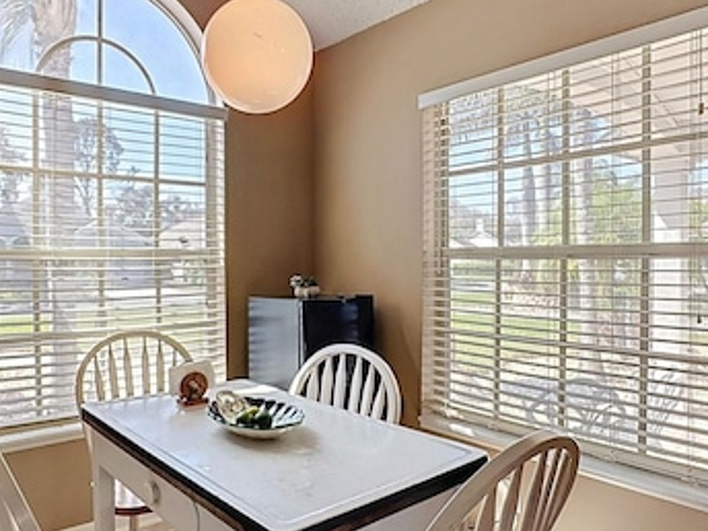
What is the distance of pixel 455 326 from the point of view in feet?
8.82

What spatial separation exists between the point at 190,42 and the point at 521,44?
5.10ft

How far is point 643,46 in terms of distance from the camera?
2.08 m

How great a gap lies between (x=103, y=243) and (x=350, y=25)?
1599 mm

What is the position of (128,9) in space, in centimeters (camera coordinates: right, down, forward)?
(-105, -119, 272)

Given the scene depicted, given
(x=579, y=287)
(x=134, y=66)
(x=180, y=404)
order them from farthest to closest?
(x=134, y=66)
(x=579, y=287)
(x=180, y=404)

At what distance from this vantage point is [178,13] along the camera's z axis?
112 inches

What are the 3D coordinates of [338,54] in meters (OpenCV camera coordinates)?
(-0.09, -1.10, 3.17)

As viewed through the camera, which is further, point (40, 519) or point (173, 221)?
point (173, 221)

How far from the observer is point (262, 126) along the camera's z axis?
3.12 meters

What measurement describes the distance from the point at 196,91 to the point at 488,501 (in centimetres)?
249

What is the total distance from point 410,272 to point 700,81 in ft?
4.28

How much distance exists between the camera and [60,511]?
2449mm

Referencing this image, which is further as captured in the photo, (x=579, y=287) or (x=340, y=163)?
(x=340, y=163)

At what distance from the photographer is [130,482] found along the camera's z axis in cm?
161

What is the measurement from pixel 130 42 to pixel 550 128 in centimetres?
186

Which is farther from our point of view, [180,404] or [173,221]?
[173,221]

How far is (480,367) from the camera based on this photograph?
259cm

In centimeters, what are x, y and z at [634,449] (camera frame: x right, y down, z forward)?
(92, 61, 215)

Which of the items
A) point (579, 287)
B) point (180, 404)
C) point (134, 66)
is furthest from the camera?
point (134, 66)

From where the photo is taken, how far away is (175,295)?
113 inches

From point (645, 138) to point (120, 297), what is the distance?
216 cm

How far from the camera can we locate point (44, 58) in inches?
95.9
